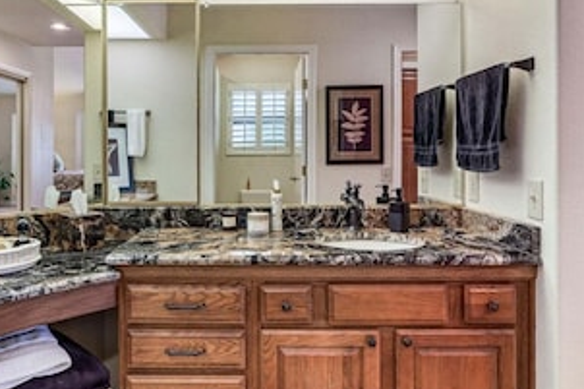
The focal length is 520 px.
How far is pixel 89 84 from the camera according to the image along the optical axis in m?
2.42

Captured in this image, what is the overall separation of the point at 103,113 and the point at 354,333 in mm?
1545

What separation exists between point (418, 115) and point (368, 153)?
1.03 feet

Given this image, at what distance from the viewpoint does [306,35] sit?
8.46 ft

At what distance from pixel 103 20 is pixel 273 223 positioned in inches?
51.2

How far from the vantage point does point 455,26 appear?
2.57 meters

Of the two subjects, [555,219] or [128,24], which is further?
[128,24]

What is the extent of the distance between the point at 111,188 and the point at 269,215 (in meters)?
0.80

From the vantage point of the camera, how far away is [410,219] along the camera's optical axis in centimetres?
264

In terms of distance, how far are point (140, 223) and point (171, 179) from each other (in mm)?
266

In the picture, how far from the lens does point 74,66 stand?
239cm

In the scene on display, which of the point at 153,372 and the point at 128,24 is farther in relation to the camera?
the point at 128,24

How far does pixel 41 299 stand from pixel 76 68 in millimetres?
1158

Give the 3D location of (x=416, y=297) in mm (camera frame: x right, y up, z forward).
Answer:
(463, -378, 2052)

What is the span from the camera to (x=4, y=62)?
2.18 meters

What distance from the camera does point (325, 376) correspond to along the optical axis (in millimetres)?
2058

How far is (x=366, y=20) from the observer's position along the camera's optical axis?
2.60 metres

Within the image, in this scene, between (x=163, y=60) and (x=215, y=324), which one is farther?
(x=163, y=60)

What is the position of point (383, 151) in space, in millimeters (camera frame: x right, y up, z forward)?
(459, 229, 2681)

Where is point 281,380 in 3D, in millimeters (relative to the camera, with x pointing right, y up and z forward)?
(-51, -698, 2048)

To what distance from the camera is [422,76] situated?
263 centimetres
